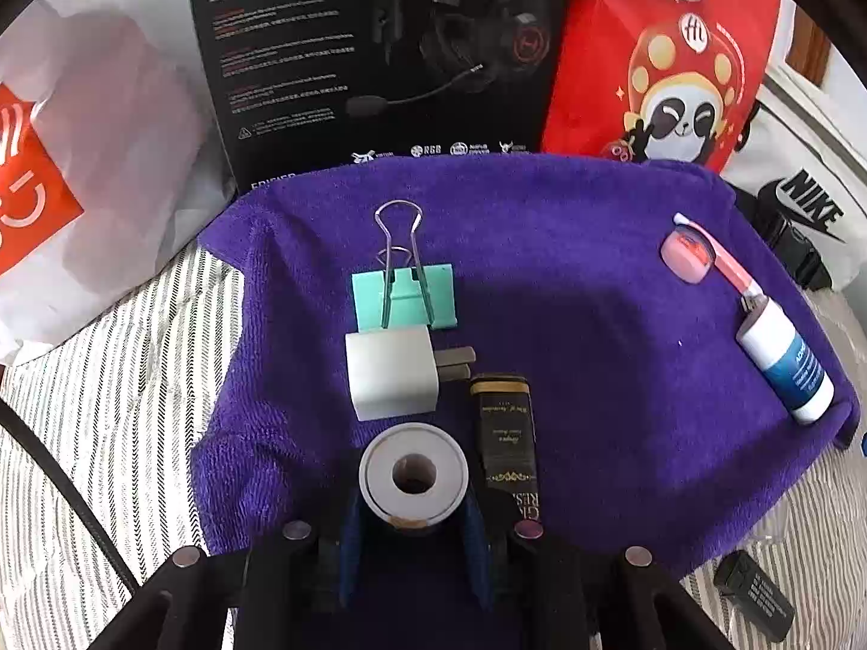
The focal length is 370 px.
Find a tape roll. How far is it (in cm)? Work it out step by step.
Location: (415, 476)
Endpoints: (359, 476), (468, 476)
Size in the image = 468 - 359 = 109 px
Actual size ≈ 3.0 cm
Depth = focal length * actual size / size in the image = 370 * 3.0 / 109 = 10.2 cm
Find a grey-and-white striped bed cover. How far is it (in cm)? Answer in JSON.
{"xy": [122, 400], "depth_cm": 14.2}
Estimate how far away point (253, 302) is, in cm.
12.3
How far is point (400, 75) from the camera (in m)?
0.16
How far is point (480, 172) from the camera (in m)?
0.17
